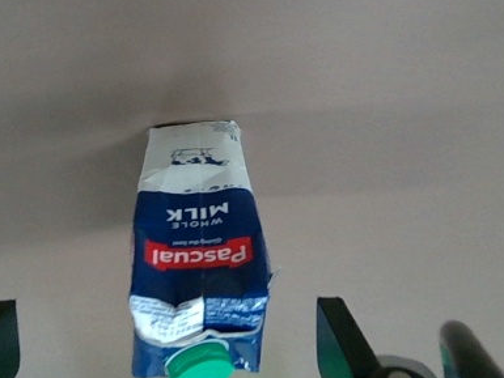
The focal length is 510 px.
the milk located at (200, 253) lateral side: right
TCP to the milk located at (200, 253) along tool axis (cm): 9.4
